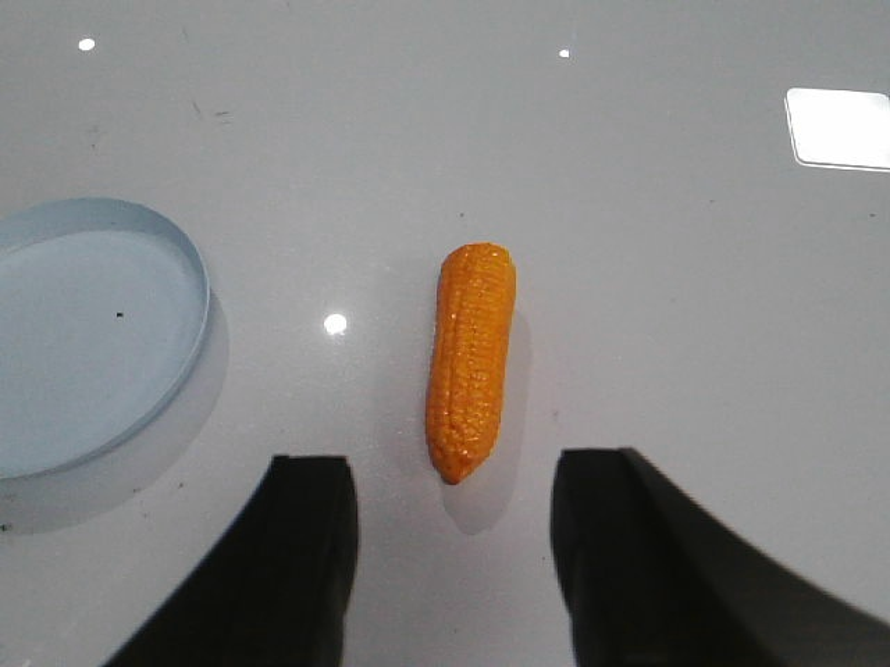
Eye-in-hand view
To be horizontally centred in the photo, the plate seen at x=103, y=281 would need to move right.
Which way the plate seen at x=103, y=281 moves to reach the corn, left or right in the image: right.
